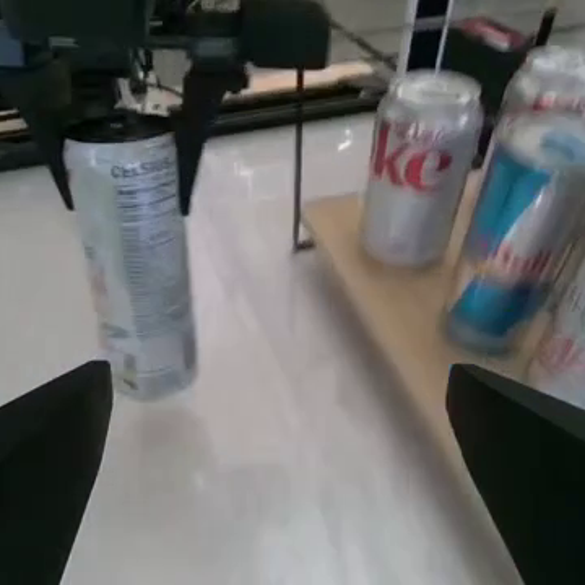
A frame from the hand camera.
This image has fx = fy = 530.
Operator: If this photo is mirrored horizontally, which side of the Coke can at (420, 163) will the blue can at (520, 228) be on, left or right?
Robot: left
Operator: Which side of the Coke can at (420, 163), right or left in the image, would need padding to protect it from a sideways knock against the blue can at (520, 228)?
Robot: right
